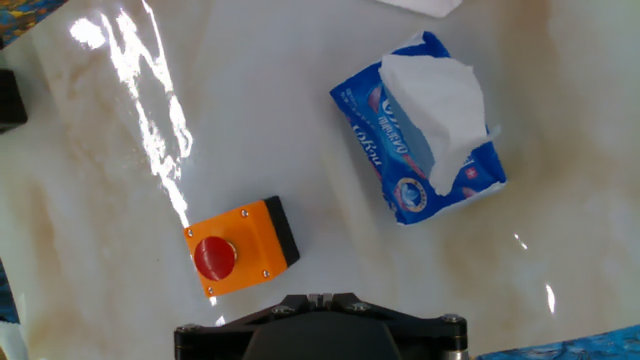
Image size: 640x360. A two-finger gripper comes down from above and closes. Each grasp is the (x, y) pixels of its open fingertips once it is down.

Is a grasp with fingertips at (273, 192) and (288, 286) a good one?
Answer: No

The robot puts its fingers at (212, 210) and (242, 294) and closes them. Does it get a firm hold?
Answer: Yes

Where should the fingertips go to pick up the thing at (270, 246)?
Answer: [[211, 210], [243, 293]]

